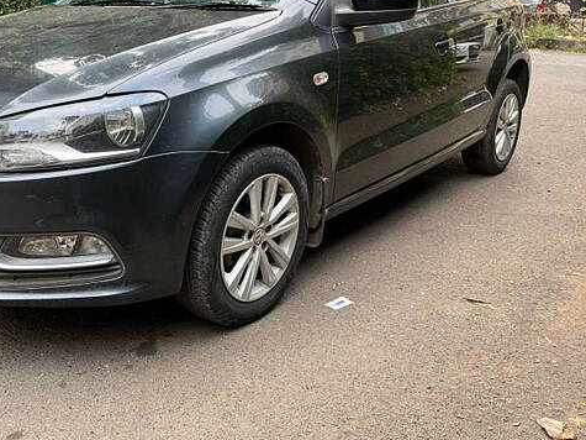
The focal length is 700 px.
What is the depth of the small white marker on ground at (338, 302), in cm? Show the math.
Edges: (328, 308), (349, 299)
Actual size ~ 10.4 cm
Size in the image = sqrt((349 - 328)**2 + (308 - 299)**2) = 23 px
Depth = focal length * actual size / size in the image = 700 * 10.4 / 23 = 316.5 cm
